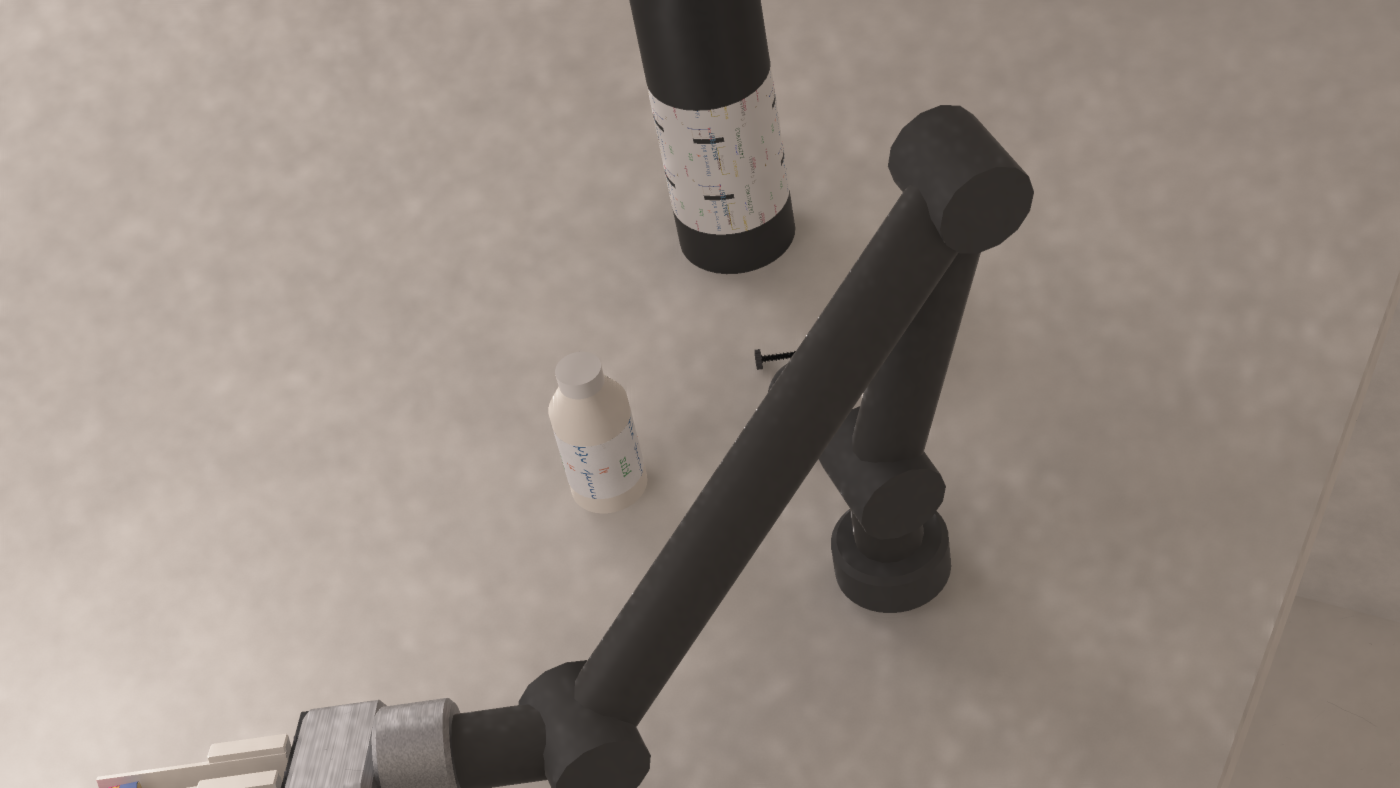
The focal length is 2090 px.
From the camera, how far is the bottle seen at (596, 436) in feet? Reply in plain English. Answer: Its depth is about 4.4 ft.
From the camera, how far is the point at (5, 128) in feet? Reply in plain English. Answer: Its depth is about 5.9 ft.
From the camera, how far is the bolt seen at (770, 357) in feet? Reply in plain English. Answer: Its depth is about 4.8 ft.
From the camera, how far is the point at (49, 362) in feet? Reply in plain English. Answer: Its depth is about 5.2 ft.
